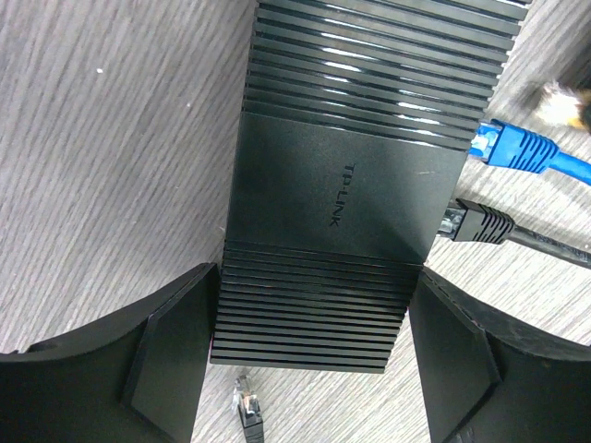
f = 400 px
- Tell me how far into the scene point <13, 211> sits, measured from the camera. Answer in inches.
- That's 5.4 in.
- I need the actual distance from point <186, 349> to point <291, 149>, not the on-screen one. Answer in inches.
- I get 2.5 in.
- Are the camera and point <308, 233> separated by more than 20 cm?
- No
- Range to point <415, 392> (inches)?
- About 8.0 in.
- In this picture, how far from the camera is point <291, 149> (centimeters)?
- Its depth is about 10.6 cm.
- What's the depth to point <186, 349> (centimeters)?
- I'd estimate 11.3 cm.
